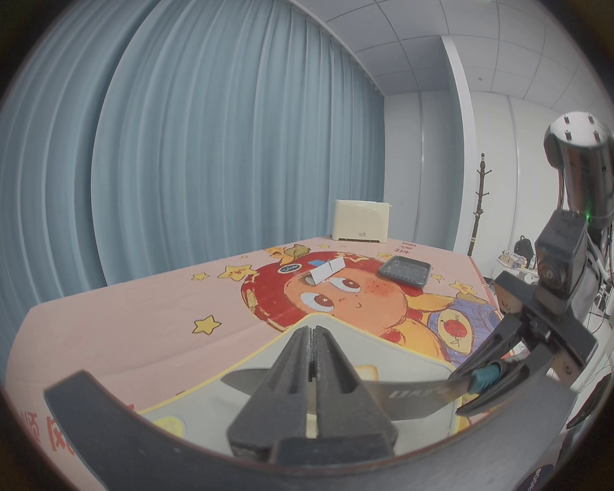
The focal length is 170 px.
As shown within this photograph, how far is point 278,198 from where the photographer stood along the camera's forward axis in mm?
1086

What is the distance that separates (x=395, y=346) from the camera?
6.18 inches

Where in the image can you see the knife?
(416, 391)

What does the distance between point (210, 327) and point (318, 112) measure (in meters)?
1.568

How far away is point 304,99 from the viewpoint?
101.9cm

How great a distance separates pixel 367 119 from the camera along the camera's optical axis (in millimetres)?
1775

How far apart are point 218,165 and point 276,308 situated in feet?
2.739

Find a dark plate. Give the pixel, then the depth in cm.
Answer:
[405, 271], 35.5 cm

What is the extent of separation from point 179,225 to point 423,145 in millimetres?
2910

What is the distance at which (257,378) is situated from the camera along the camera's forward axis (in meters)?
0.121

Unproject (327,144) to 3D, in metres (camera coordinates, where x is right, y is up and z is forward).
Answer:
(0.189, 0.875, 1.333)

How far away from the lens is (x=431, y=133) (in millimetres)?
1738

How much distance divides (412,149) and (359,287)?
270.1 centimetres

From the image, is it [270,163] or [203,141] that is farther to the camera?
[270,163]

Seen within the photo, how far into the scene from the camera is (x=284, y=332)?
0.609ft

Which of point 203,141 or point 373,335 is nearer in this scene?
point 373,335

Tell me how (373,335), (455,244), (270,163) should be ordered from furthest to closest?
(455,244)
(270,163)
(373,335)

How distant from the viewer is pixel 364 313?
0.739ft

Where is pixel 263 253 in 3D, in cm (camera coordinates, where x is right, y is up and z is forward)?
(-13.0, -3.0, 49.1)
